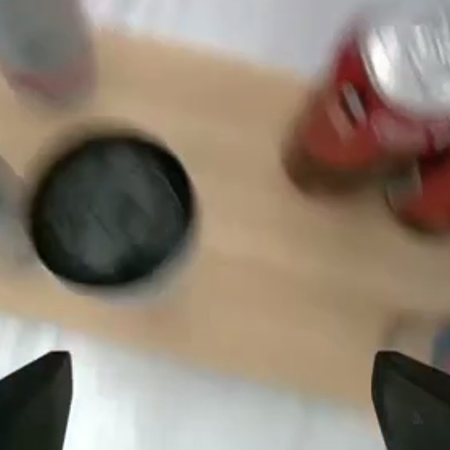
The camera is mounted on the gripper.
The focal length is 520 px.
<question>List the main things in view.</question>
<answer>Red cans, a round black object, a wooden board, gripper fingers</answer>
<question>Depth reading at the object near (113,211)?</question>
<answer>17.2 cm.</answer>
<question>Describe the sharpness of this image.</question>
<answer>Blurry, with motion blur</answer>
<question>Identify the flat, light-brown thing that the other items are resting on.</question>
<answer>It looks like a wooden board.</answer>
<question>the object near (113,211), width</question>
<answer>5.3 cm.</answer>
